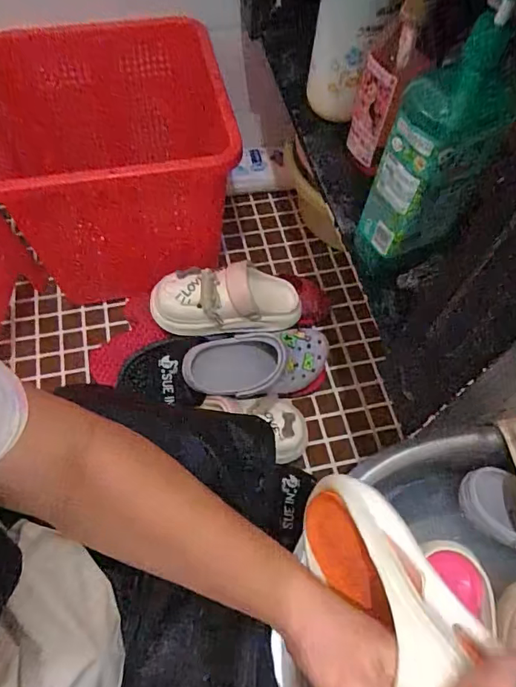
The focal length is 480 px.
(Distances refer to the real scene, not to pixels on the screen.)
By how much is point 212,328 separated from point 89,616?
47.9cm

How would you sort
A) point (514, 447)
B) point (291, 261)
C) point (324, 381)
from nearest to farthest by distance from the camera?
1. point (514, 447)
2. point (324, 381)
3. point (291, 261)

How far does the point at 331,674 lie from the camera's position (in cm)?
29.1

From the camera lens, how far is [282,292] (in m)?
0.83

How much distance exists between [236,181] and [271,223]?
4.68 inches

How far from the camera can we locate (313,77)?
2.112 ft

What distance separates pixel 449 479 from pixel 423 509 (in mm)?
61

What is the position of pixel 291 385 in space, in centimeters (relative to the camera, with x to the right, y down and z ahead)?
(5.4, 6.9, 77.8)

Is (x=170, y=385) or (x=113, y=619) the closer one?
(x=113, y=619)

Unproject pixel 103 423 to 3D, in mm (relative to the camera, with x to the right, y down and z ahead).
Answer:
(-117, 61, 356)

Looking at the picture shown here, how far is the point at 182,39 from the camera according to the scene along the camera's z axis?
727 mm

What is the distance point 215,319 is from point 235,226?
373mm

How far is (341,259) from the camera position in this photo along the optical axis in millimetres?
1024

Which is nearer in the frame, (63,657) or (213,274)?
(63,657)

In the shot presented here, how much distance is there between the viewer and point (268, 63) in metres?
0.85

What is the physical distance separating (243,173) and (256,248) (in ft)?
0.55

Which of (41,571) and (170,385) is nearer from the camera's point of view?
(41,571)

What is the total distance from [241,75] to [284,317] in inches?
18.27

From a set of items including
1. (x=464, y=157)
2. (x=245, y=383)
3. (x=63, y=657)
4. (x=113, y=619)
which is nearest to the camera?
(x=63, y=657)

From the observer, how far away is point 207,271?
74.6cm

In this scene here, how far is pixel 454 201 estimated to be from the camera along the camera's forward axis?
1.507ft

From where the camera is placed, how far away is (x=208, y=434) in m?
0.74

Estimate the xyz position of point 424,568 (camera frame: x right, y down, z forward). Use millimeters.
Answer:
(124, 169, 358)
